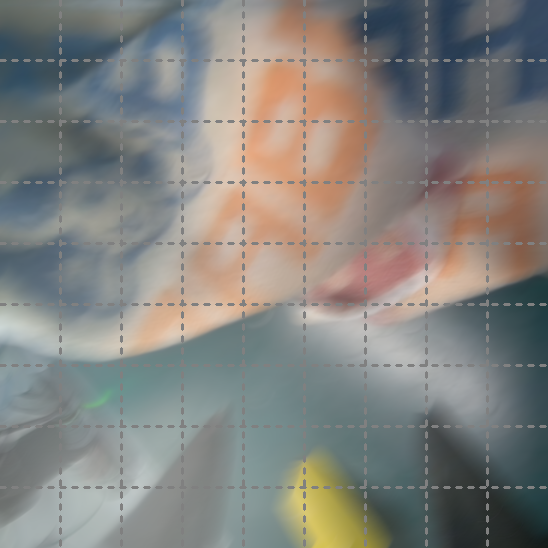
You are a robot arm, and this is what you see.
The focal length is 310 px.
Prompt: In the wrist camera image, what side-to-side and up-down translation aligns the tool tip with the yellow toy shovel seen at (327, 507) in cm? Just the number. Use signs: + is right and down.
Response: (0.8, 13.1)

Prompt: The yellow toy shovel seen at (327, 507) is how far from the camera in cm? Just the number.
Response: 19.3

